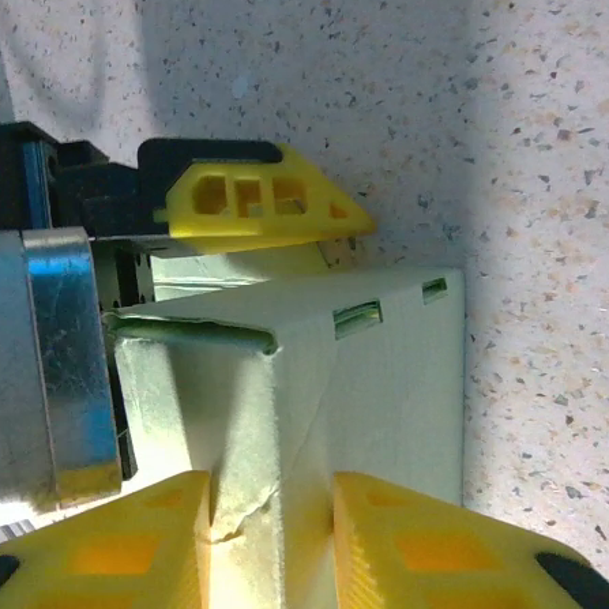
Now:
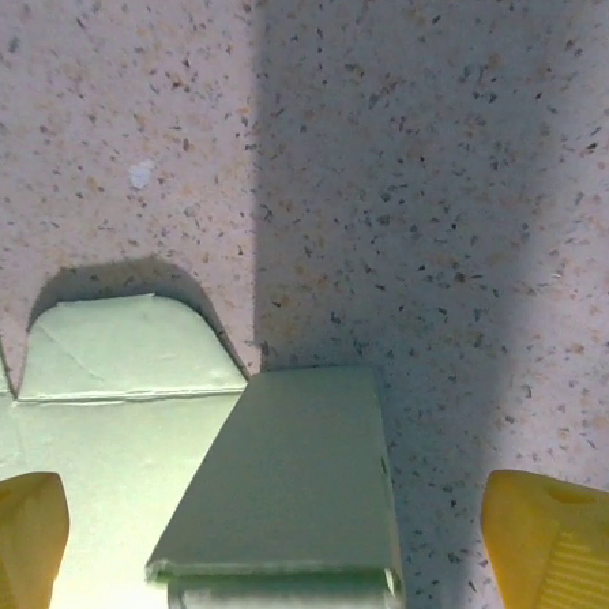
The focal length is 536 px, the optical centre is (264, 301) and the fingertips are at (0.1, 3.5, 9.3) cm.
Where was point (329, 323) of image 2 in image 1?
[415, 207]
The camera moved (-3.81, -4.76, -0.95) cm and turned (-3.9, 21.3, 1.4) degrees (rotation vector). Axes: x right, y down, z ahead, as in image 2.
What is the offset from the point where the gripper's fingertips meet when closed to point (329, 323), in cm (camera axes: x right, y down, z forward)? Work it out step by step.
In image 1: (415, 207)
Lens distortion: small
Corrected for the turn = (415, 207) rotated by (3.9, -21.3, -1.4) degrees = (210, 171)
Shift in y = 171 - 323 = -152 px
Pixels from centre = 171 - 301 = -130 px
Depth = (focal length · move down - pixels from centre · move ahead) / shift = (536 · (-4.76) - (-130) · (-0.95)) / (-152) = (-2551.36 - 123.5) / (-152) = -2674.86 / (-152) = 17.6 cm
Right of the camera = (x - centre x) · depth / focal length = (329 - 264) · 17.6 / 536 = 2.1 cm
Down from the camera = (y - centre y) · depth / focal length = (323 - 301) · 17.6 / 536 = 0.7 cm
Offset = (right, down, depth) - fingertips = (2.1, 0.7, 17.6) - (0.1, 3.5, 9.3) = (2.0, -2.8, 8.3) cm
Would the fingertips close on that exact spot? no
